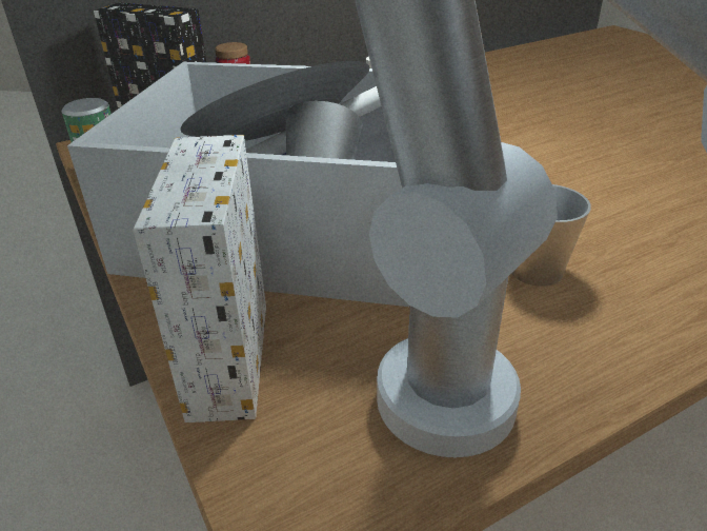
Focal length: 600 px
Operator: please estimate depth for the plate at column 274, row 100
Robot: 64.1 cm
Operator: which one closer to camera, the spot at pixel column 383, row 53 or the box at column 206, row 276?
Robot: the spot at pixel column 383, row 53
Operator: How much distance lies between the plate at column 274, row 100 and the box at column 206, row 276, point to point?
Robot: 27.0 cm
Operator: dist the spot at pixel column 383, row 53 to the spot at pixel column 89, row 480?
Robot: 122.8 cm
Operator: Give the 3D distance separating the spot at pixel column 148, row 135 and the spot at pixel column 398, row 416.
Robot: 50.6 cm
